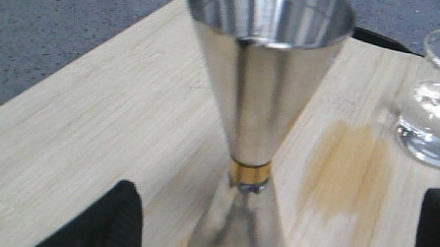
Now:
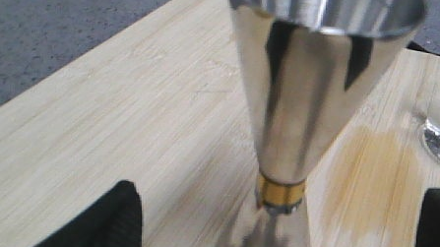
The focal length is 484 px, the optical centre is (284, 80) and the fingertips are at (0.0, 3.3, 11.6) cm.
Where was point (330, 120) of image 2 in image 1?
[283, 115]
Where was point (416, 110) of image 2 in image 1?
[393, 107]
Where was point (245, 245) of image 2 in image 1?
[221, 217]
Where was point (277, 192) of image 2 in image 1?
[247, 173]
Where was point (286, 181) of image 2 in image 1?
[253, 163]
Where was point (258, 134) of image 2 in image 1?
[227, 126]
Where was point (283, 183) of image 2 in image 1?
[251, 165]
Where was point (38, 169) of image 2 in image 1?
[46, 153]
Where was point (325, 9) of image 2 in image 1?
[278, 20]
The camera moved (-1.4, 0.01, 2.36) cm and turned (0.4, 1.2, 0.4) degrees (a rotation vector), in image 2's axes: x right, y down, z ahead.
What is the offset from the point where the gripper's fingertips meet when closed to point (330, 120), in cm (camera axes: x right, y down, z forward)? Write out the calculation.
In image 1: (283, 115)
Lens distortion: small
With the camera's turn undone = (283, 115) rotated by (-0.4, -1.2, -0.4) degrees = (273, 118)
Parallax in x = 273 − 330 = -57 px
Pixels from centre = 273 − 284 = -11 px
Depth = (focal length × move right − pixels from centre × move ahead) ÷ parallax = (484 × (-1.4) − (-11) × 2.36) ÷ (-57) = (-677.6 − (-25.96)) ÷ (-57) = -651.64 ÷ (-57) = 11.4 cm
Right of the camera = (x − centre x) × depth ÷ focal length = (330 − 284) × 11.4 ÷ 484 = 1.1 cm
Down from the camera = (y − centre y) × depth ÷ focal length = (120 − 80) × 11.4 ÷ 484 = 0.9 cm
Offset = (right, down, depth) − fingertips = (1.1, 0.9, 11.4) − (0.0, 3.3, 11.6) = (1.1, -2.4, -0.2) cm
Is that point where the fingertips would close? no
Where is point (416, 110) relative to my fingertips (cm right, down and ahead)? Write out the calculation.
In image 1: (393, 107)
Lens distortion: small
With the camera's turn undone = (393, 107) rotated by (-0.4, -1.2, -0.4) degrees = (383, 110)
Parallax in x = 383 − 416 = -33 px
Pixels from centre = 383 − 284 = 99 px
Depth = (focal length × move right − pixels from centre × move ahead) ÷ parallax = (484 × (-1.4) − 99 × 2.36) ÷ (-33) = (-677.6 − 233.64) ÷ (-33) = -911.24 ÷ (-33) = 27.6 cm
Right of the camera = (x − centre x) × depth ÷ focal length = (416 − 284) × 27.6 ÷ 484 = 7.5 cm
Down from the camera = (y − centre y) × depth ÷ focal length = (110 − 80) × 27.6 ÷ 484 = 1.7 cm
Offset = (right, down, depth) − fingertips = (7.5, 1.7, 27.6) − (0.0, 3.3, 11.6) = (7.5, -1.6, 16.0) cm
Is that point where the fingertips would close? no
